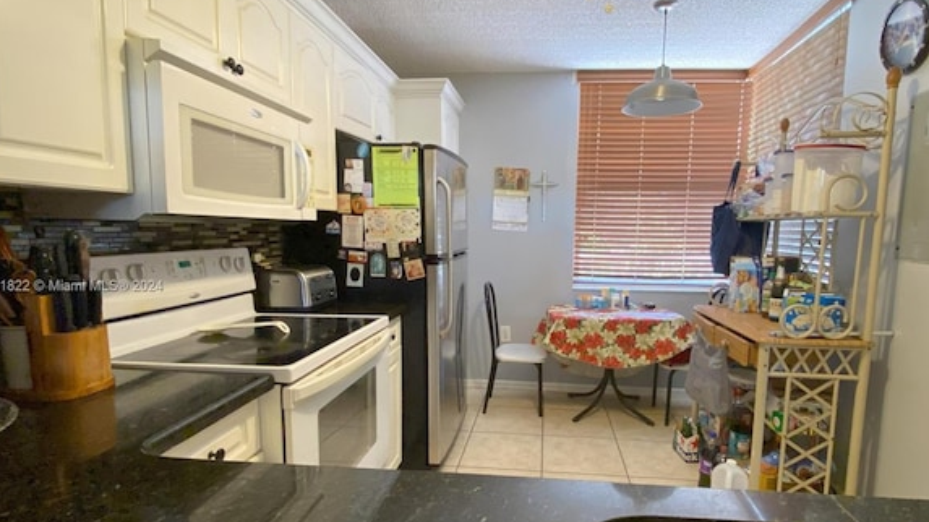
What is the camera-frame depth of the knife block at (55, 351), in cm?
106.5
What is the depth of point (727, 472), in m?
1.296
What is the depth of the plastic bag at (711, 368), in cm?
230.1
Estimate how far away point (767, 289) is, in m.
2.480
